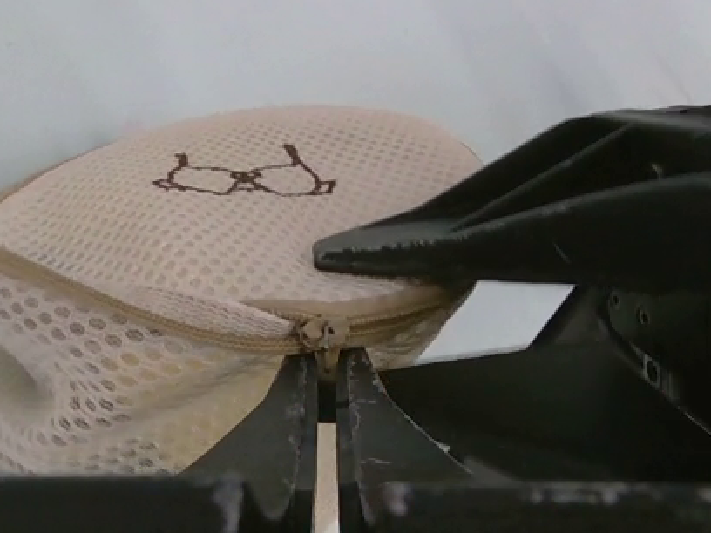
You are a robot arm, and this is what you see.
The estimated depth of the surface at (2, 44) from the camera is 0.29 meters.
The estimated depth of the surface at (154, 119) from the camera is 0.33 meters.
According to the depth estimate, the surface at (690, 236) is 0.11 meters from the camera.
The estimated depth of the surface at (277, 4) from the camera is 0.37 meters.
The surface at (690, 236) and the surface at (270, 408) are 0.07 meters apart.
